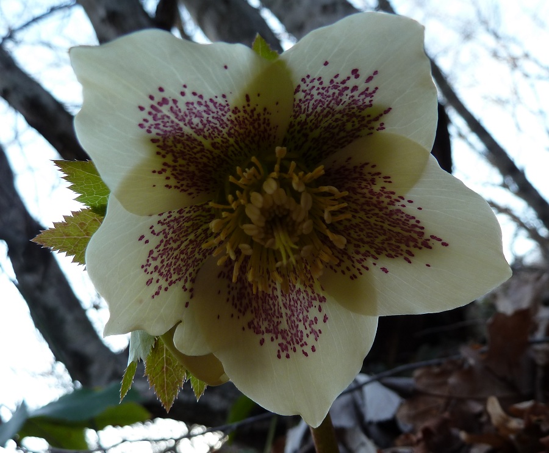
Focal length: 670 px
Planning a pinch grasp on the serrated leaf at (165, 373): how wide is it?
Answer:
0.7 cm
How far is the serrated leaf at (165, 373) from the purple speckled petal at (177, 116)?
a. 4.6 cm b. 9.2 cm
Answer:
a
Verify: width of the purple speckled petal at (177, 116) > 1.4 cm?
a. No b. Yes
Answer:
b
